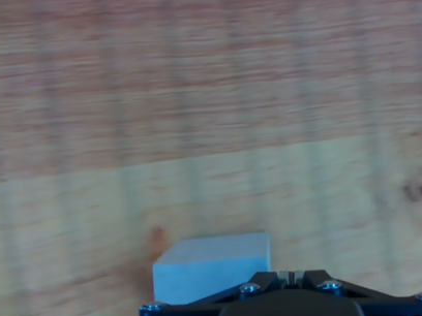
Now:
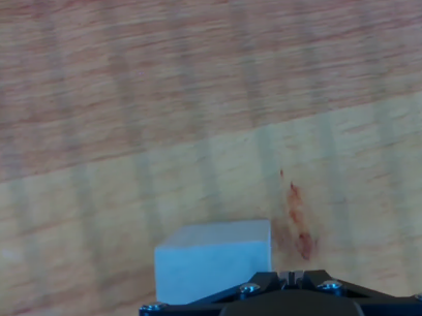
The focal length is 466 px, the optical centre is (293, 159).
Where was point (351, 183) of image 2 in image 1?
[214, 232]
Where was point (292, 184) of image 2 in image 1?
[152, 230]
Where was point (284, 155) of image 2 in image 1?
[147, 199]
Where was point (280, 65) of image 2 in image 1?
[149, 108]
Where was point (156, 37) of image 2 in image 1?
[22, 71]
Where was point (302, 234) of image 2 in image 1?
hidden
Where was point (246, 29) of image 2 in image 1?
[116, 69]
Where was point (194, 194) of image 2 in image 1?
[49, 234]
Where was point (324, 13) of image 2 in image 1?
[197, 60]
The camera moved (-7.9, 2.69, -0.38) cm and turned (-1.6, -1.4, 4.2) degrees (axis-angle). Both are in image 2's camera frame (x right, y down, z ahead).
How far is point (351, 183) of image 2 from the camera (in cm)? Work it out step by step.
In image 1: (214, 232)
Lens distortion: small
Corrected for the turn = (214, 232) rotated by (1.6, 1.4, -4.2) degrees = (231, 224)
Shift in x = 231 - 351 = -120 px
Pixels from centre = 231 - 293 = -62 px
Depth = (focal length * move right - pixels from centre * move ahead) / shift = (466 * (-7.9) - (-62) * (-0.38)) / (-120) = (-3681.4 - 23.56) / (-120) = -3704.96 / (-120) = 30.9 cm
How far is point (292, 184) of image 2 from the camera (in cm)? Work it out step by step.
In image 1: (152, 230)
Lens distortion: small
Corrected for the turn = (152, 230) rotated by (1.6, 1.4, -4.2) degrees = (170, 226)
Shift in x = 170 - 292 = -122 px
Pixels from centre = 170 - 293 = -123 px
Depth = (focal length * move right - pixels from centre * move ahead) / shift = (466 * (-7.9) - (-123) * (-0.38)) / (-122) = (-3681.4 - 46.74) / (-122) = -3728.14 / (-122) = 30.6 cm
